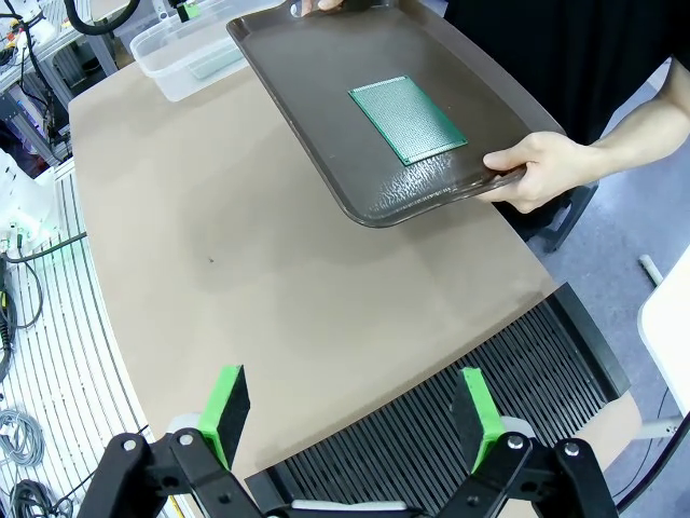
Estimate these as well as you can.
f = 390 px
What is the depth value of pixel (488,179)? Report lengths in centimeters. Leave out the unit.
39.1
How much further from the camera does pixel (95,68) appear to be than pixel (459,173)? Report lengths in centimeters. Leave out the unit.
129.6
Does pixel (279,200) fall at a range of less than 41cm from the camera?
No.
